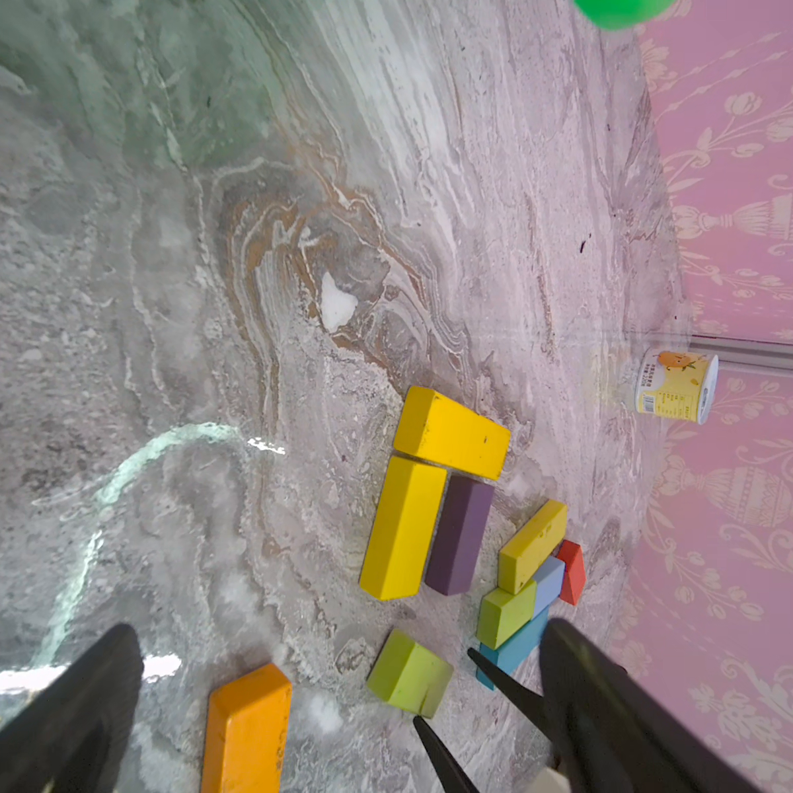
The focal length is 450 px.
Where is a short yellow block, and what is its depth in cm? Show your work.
Location: (445, 433)
Opposite edges: (444, 464), (463, 406)
Apparent size = √((463 − 444)² + (464 − 406)²) = 61 px
Real size ≈ 2.9 cm
Distance = focal length × real size / apparent size = 450 × 2.9 / 61 = 21.4 cm
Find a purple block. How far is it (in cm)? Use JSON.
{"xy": [467, 502], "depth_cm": 24.7}
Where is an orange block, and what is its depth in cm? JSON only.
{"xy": [247, 728], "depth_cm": 15.6}
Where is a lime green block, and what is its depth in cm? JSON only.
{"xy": [410, 675], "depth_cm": 22.8}
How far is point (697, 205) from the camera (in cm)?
48.6
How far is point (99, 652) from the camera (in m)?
0.083
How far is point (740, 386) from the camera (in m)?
0.707
